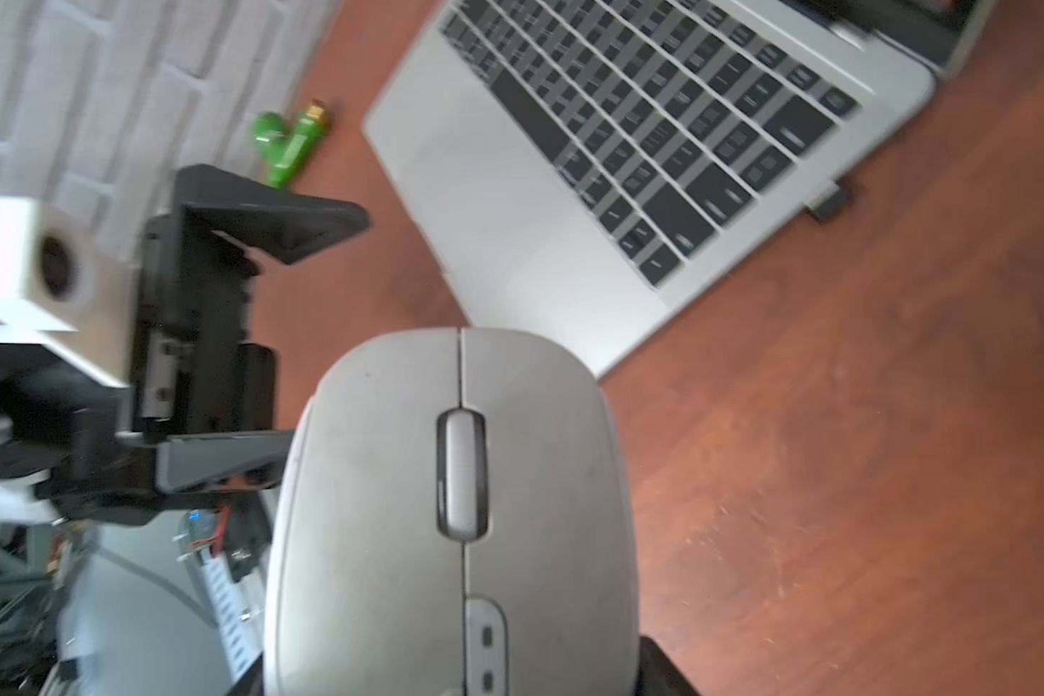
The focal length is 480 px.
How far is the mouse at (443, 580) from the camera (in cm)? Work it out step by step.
Physical size ≈ 5.7 cm
Edge pixels: (269, 580), (637, 580)
Size in pixels = 637 - 269 = 368 px
Depth = focal length · physical size / size in pixels = 480 · 5.7 / 368 = 7.4 cm
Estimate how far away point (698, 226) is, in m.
0.23
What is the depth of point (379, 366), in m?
0.08
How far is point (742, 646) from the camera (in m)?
0.21
